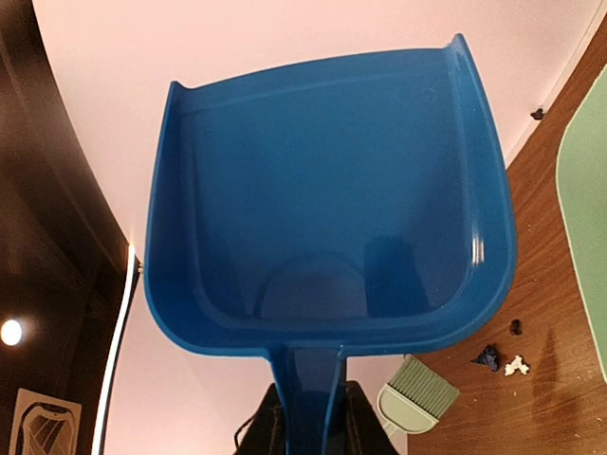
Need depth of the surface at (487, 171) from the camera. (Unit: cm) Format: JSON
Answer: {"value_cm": 8.2}
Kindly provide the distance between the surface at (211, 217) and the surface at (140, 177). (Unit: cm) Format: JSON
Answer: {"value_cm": 71.2}
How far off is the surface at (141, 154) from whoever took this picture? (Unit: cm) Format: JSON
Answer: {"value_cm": 65.1}
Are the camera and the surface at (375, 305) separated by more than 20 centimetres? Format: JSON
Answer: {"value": false}
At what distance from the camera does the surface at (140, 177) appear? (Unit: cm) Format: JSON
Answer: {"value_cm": 71.1}
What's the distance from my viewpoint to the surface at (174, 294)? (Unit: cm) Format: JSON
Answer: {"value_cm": 10.4}
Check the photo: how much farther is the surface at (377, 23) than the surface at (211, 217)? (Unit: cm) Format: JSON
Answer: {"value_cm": 29.0}
